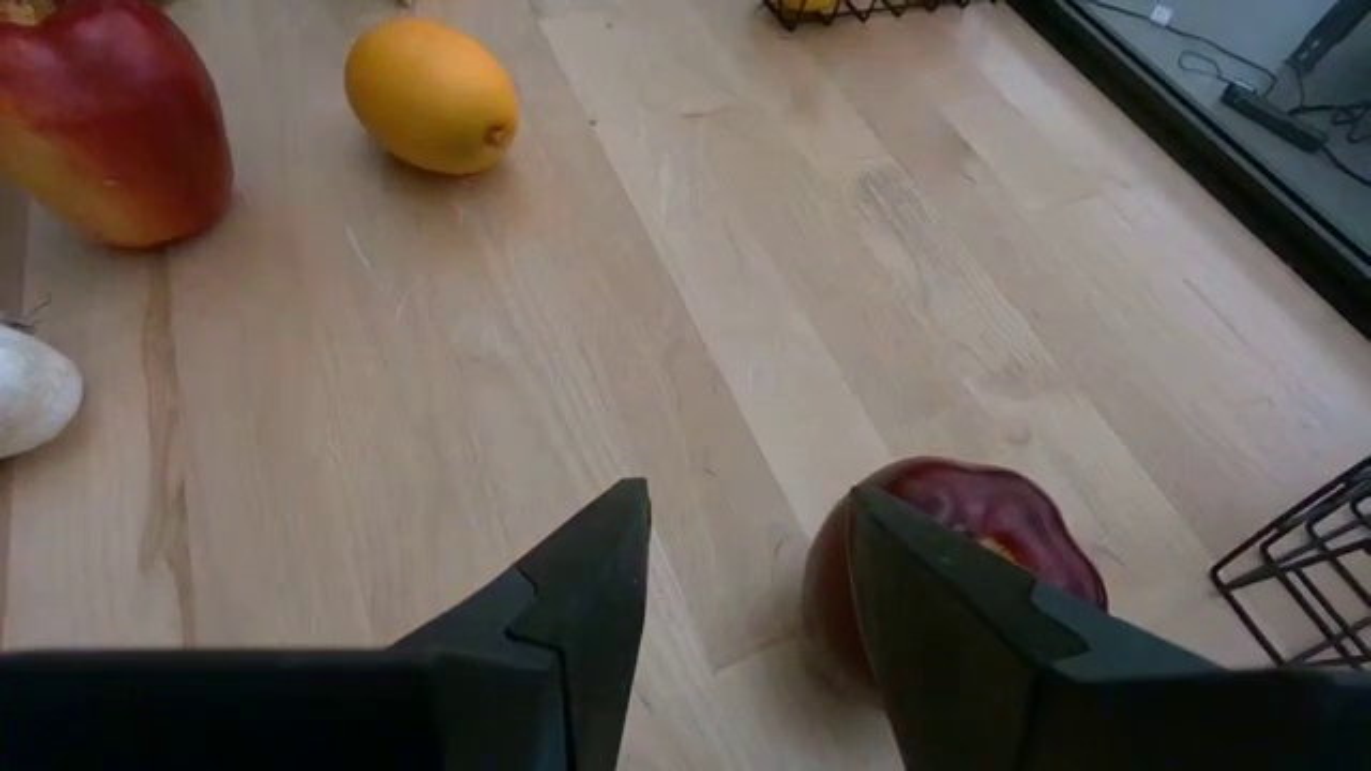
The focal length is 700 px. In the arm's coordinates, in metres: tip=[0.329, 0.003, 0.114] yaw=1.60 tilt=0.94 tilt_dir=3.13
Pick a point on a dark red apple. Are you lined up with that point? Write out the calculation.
Dark red apple: pixel (1020, 515)
Where the gripper would land if lowered vertically: (705, 669)
Gap right in the image: about 0.073 m
Gap up in the image: about 0.022 m
Image right, in the arm's axes = (cos(yaw), sin(yaw)) = (cos(1.60), sin(1.60)) = (-0.029, 1.000)
Image up, in the arm's axes = (-sin(yaw), cos(yaw)) = (-1.000, -0.029)
Move = gap right * image right + gap up * image up = 0.073 * (-0.029, 1.000) + 0.022 * (-1.000, -0.029) = (-0.024, 0.072) m
Goal = tip + move = (0.329, 0.003) + (-0.024, 0.072) = (0.305, 0.075) m
Distance to move = sqrt((-0.024)^2 + 0.072^2) = 0.076 m
Lined up (within 0.02 m)? 0.076 >= 0.02, so no
